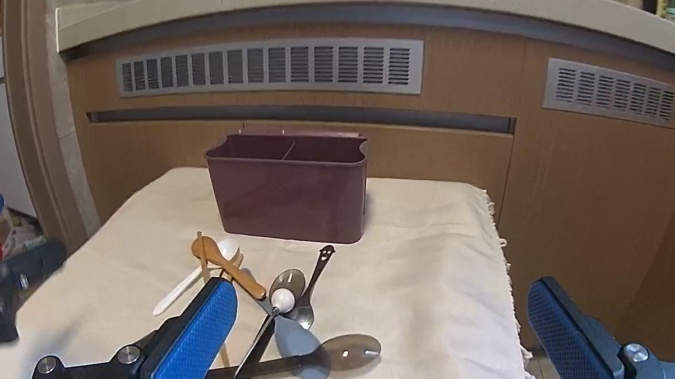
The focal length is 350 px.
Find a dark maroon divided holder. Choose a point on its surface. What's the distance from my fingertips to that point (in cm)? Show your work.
Where the fingertips would meet: pixel (384, 273), depth ≈ 12.9 cm
Dark maroon divided holder: pixel (289, 185), depth ≈ 36.7 cm
Forward = object depth − fingertip depth = 36.7 − 12.9 = 23.8 cm
Right of the fingertips ≈ -10.2 cm
Down from the fingertips ≈ -2.8 cm
Total distance = √(forward² + right² + down²) = √(23.8² + (-10.2)² + (-2.8)²) = 26.0 cm
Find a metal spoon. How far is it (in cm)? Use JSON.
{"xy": [345, 352], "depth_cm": 24.1}
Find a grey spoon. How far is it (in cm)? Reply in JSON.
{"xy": [301, 312], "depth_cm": 29.1}
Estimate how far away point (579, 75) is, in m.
0.461
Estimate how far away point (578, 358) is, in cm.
7.1
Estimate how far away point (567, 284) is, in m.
0.626
